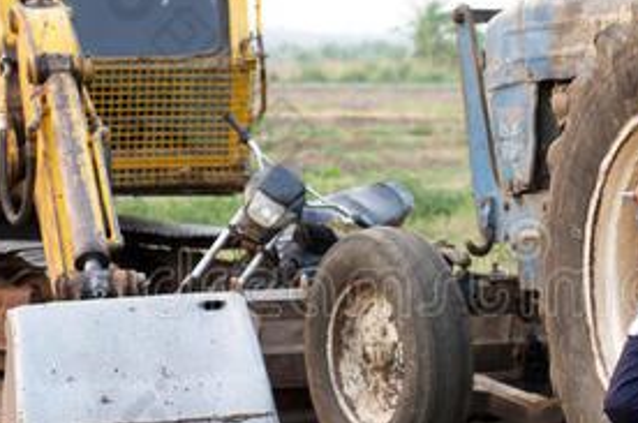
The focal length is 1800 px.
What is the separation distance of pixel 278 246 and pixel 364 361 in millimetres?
1145

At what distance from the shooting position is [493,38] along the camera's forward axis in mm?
6923

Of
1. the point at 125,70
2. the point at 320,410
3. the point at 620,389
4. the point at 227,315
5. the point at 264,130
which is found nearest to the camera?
the point at 620,389

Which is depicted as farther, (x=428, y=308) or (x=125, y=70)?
(x=125, y=70)

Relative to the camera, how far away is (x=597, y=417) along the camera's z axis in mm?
5039

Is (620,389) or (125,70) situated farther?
(125,70)

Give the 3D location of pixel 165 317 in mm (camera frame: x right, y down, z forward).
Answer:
(-487, 338, 5734)

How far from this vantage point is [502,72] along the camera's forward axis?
6.87m

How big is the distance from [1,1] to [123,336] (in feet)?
6.94

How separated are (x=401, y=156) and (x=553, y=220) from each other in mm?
20174

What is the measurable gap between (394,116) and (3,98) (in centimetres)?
2835

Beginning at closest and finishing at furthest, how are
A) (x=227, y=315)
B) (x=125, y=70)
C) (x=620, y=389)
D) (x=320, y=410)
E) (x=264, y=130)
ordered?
(x=620, y=389) < (x=227, y=315) < (x=320, y=410) < (x=125, y=70) < (x=264, y=130)

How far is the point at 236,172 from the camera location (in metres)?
9.86

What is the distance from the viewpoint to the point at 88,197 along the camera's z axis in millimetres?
6346

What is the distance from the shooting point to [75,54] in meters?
6.72

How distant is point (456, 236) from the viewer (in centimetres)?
1448

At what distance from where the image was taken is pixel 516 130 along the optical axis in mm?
6814

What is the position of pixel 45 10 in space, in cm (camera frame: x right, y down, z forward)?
(-102, -75, 682)

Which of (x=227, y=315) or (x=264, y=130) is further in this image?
(x=264, y=130)

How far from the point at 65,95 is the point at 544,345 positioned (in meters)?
2.10

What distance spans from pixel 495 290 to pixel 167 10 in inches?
128

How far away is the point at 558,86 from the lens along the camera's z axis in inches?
259

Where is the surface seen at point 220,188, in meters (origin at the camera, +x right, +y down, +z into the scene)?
(-0.54, -0.13, 9.90)
